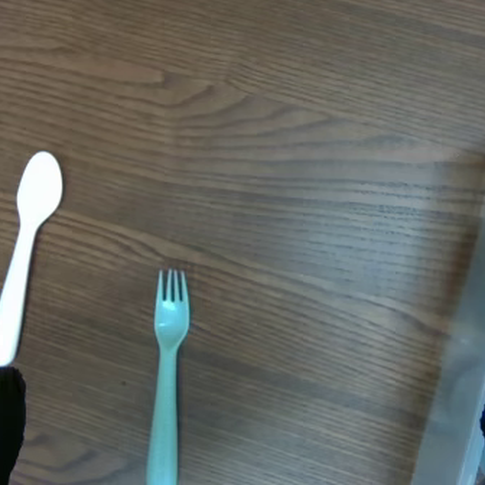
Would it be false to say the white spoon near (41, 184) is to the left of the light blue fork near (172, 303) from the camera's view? no
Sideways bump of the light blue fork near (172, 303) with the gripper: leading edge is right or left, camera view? left
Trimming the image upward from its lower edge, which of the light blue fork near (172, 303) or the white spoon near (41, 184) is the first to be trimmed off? the light blue fork
